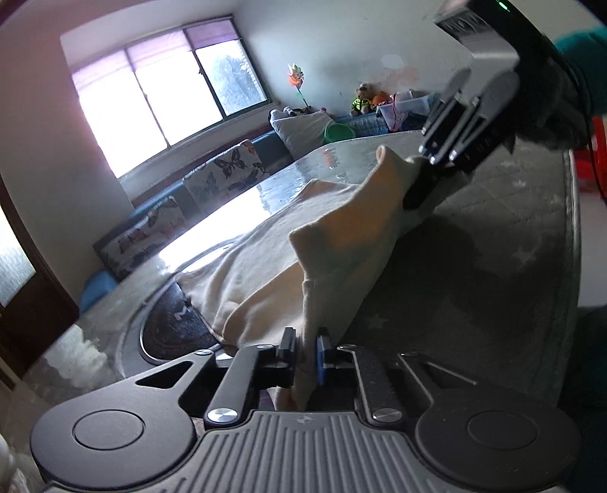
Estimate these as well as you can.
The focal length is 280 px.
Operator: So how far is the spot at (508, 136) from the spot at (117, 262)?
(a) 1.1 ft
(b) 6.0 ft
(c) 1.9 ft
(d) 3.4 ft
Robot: b
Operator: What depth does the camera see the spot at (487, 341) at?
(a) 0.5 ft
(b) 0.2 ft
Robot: a
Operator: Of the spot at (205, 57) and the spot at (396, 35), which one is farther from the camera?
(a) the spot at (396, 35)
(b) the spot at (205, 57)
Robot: b
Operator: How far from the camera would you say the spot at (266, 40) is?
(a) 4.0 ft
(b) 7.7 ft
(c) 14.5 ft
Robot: b
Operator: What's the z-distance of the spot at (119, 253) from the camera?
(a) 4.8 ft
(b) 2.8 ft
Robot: a
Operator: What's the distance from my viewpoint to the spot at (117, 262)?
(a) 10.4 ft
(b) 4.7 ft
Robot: b
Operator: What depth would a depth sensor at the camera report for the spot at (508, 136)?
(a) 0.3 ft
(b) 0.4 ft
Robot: b
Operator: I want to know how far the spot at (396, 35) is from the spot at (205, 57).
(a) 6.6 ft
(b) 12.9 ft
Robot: a
